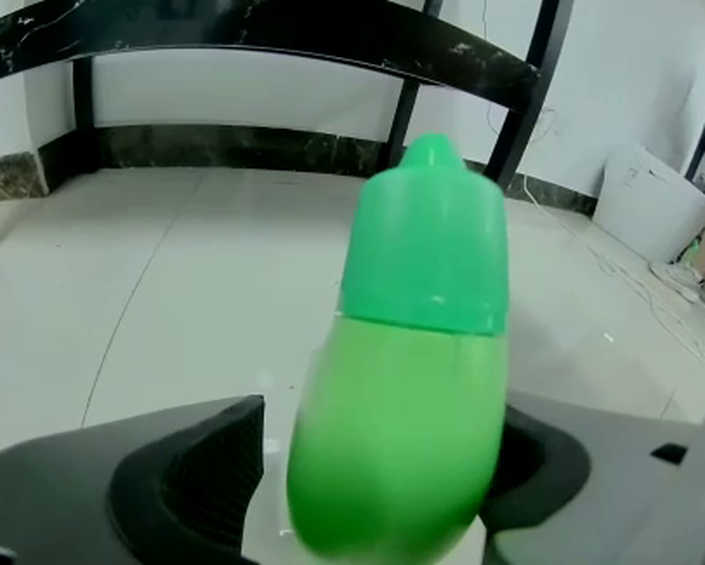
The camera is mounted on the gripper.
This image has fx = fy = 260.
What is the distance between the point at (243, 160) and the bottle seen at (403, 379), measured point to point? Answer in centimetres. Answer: 80.3 cm
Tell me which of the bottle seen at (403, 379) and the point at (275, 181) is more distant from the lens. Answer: the point at (275, 181)
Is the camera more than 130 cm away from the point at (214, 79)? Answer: no
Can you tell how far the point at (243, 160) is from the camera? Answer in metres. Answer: 0.690 m
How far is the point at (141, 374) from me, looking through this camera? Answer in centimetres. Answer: 21.3 cm
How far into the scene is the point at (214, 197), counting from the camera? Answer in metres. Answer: 0.525 m
